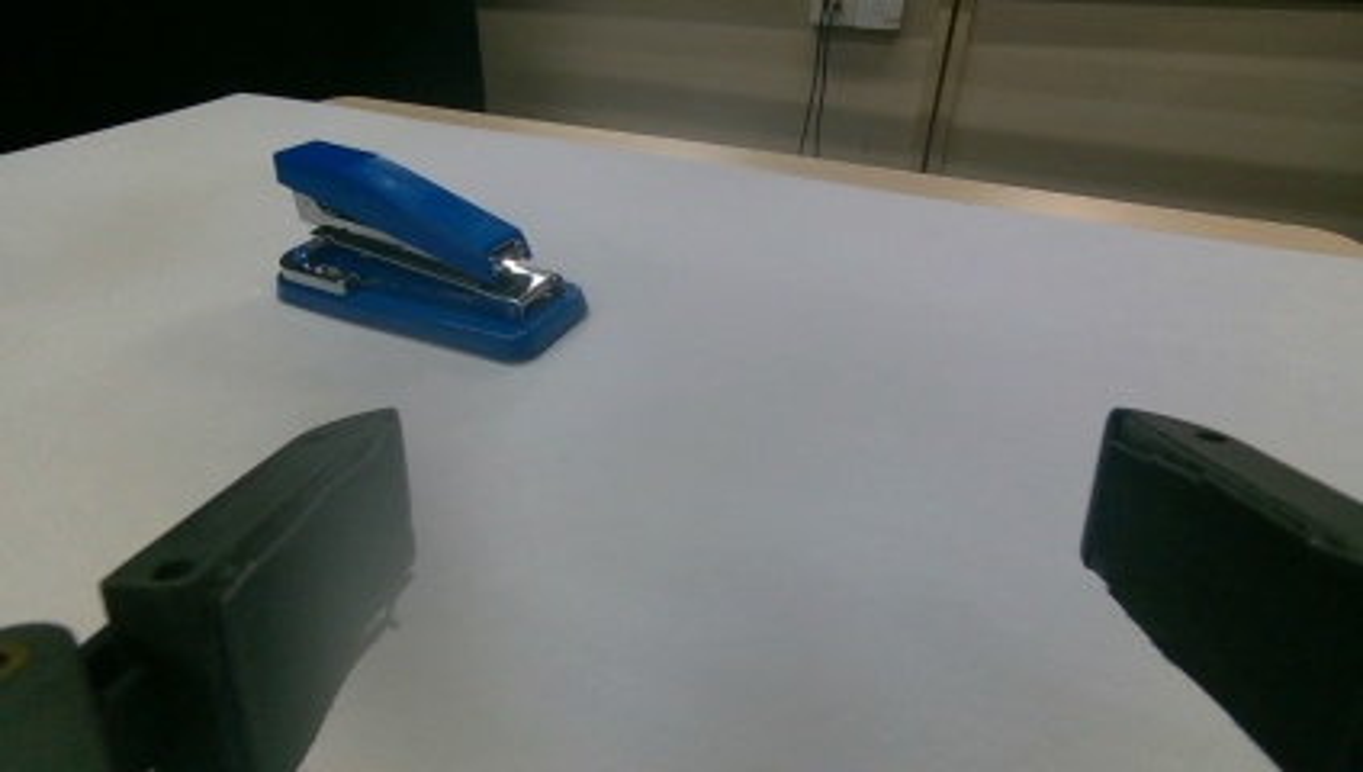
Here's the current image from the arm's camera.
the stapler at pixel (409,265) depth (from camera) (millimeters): 272
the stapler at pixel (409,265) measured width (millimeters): 57
